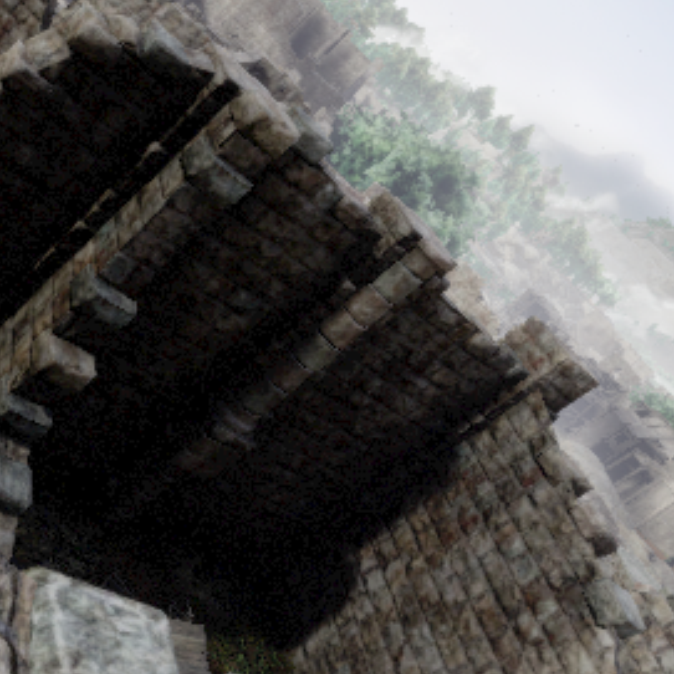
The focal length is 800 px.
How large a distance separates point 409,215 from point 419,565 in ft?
23.3

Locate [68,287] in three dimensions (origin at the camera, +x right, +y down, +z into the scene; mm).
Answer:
(-3956, -754, 11091)

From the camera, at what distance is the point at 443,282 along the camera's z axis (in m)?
14.6

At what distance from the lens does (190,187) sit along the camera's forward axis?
10497 mm

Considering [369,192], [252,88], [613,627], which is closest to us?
[252,88]

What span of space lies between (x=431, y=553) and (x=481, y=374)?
143 inches

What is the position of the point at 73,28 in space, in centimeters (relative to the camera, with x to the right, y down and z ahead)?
(-350, -411, 975)

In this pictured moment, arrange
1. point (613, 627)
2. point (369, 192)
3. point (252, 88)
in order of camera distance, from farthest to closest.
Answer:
point (369, 192) > point (613, 627) > point (252, 88)

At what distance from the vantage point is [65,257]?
11.5m

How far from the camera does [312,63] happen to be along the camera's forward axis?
7585 centimetres

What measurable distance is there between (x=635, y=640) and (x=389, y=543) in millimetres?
5944

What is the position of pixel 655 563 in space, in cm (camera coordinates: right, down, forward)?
(2653, 1896, 7797)

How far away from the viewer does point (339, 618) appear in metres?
17.3

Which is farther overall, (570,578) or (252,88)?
(570,578)

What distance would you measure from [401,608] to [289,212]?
8358 mm

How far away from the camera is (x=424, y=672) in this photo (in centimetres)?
1569

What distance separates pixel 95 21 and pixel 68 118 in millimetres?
1399

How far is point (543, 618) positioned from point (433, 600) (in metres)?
2.11

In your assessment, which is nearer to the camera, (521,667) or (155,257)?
(155,257)

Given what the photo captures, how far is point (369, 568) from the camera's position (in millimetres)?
17348

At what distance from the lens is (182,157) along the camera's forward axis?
10.6m

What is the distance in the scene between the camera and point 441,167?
7965cm

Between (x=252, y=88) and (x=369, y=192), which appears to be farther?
(x=369, y=192)
